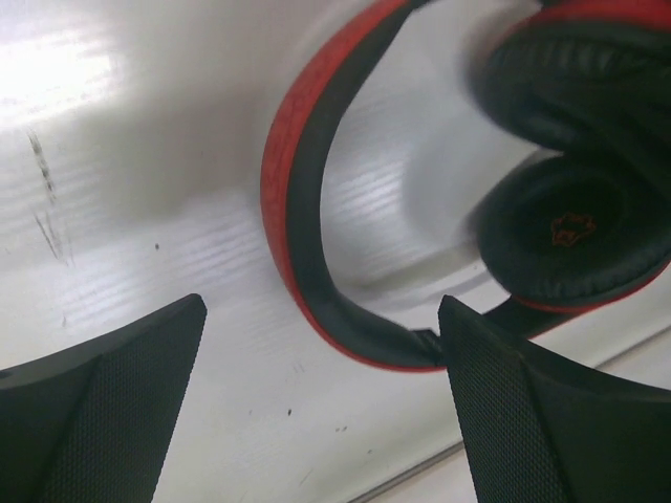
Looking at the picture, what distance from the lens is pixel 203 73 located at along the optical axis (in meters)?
0.159

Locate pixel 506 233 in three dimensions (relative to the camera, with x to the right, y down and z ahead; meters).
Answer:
(0.085, -0.011, 0.204)

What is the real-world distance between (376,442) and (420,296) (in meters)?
0.123

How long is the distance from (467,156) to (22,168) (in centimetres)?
20.0

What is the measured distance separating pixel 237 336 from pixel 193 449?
0.079 m

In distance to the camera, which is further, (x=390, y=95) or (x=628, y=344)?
(x=628, y=344)

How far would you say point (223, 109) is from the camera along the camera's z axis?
6.59 inches

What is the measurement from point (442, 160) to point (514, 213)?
0.045 metres

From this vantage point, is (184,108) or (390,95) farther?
(390,95)

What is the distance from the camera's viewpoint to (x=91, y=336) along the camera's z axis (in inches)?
7.37

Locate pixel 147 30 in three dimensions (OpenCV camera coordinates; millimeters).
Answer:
(-68, -81, 147)

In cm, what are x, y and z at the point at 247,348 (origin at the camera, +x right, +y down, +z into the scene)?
(-4.7, 5.0, 22.1)

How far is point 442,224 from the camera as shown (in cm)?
23.4

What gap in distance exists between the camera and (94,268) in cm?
17.5

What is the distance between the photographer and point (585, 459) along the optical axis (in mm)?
67

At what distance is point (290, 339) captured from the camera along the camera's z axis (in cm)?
22.9

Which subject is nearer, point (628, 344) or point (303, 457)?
point (303, 457)

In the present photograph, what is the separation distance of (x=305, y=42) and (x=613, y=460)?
168 mm

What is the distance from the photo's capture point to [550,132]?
0.603ft

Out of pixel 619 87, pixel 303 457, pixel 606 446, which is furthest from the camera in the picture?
pixel 303 457

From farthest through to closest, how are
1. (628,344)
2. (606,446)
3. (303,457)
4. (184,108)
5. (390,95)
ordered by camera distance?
1. (628,344)
2. (303,457)
3. (390,95)
4. (184,108)
5. (606,446)

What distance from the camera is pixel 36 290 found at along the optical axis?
0.559 ft

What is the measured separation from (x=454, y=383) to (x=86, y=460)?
0.329ft
